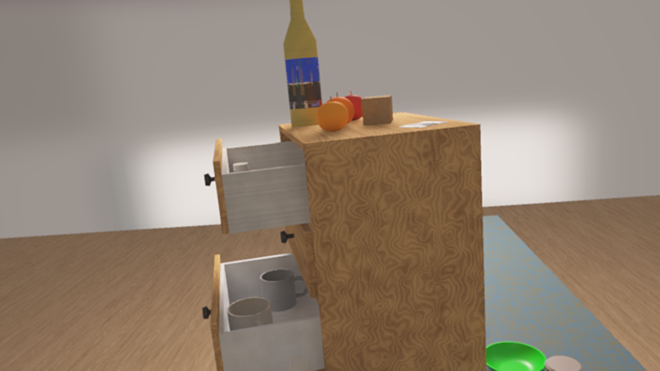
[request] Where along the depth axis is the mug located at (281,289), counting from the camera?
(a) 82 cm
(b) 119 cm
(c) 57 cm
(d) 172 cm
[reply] (b) 119 cm
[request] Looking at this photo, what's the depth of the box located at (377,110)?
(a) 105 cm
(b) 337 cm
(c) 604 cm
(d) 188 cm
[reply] (a) 105 cm
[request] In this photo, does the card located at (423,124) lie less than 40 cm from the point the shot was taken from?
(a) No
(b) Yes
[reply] (a) No
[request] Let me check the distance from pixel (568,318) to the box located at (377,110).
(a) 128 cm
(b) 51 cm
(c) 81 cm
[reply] (c) 81 cm
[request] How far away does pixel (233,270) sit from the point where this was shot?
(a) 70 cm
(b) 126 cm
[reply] (b) 126 cm
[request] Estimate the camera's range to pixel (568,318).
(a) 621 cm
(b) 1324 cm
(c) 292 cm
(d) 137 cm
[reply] (d) 137 cm
